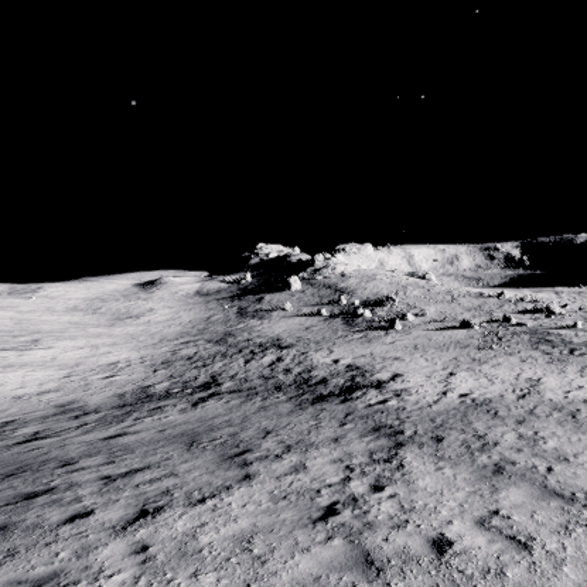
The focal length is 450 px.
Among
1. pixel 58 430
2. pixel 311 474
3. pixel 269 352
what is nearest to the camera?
pixel 311 474

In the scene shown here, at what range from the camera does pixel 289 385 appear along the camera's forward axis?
2395cm

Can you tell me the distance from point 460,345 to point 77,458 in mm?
27387

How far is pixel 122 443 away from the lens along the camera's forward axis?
1391cm

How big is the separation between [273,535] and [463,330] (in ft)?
125

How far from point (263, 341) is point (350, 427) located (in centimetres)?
3175

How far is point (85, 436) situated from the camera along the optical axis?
15.7m

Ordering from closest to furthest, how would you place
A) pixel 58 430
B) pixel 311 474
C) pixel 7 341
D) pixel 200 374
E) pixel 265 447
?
pixel 311 474, pixel 265 447, pixel 58 430, pixel 200 374, pixel 7 341

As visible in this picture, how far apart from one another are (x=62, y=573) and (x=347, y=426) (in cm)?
893

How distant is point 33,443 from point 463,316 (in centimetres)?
4712

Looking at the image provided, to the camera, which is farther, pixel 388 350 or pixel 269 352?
pixel 269 352

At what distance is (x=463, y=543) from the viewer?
6.45 m

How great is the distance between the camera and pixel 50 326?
2444 inches

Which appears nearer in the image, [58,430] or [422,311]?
[58,430]

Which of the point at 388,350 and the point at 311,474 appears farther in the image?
the point at 388,350

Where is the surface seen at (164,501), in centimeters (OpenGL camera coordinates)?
(-222, -362, -864)

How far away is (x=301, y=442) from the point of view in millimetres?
12372

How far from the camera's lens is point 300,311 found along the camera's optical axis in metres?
68.0

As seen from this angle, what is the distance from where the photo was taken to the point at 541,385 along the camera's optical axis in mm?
18785

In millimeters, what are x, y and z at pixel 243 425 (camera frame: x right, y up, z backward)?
(-1500, -4128, -15122)

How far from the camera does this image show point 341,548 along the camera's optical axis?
257 inches

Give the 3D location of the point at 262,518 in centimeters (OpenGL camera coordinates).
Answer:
(-45, -352, -766)

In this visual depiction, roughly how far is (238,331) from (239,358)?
68.5 ft
